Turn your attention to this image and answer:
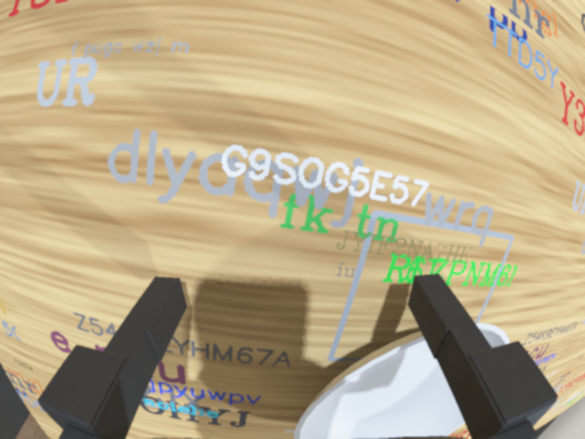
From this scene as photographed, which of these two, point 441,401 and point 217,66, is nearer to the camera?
point 217,66

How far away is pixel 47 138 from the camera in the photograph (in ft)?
0.288

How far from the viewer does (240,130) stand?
0.098 meters

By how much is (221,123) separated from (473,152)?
11.0cm

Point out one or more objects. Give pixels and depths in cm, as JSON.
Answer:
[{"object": "bowl", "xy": [388, 395], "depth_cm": 14.8}]

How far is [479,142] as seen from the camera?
0.108 m

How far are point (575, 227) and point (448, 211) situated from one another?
13.9 cm

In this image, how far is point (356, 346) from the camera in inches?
5.31

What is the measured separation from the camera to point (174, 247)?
0.358ft

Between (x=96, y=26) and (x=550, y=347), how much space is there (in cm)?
41.2

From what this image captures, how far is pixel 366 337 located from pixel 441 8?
163 millimetres

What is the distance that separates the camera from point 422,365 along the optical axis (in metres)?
0.142

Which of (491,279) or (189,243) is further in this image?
(491,279)

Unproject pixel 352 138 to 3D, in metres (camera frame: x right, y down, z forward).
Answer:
(0.023, -0.031, 0.103)

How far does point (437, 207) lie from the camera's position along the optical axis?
115mm

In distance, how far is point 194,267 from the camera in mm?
113

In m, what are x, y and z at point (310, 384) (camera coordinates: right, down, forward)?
(0.010, 0.093, 0.141)
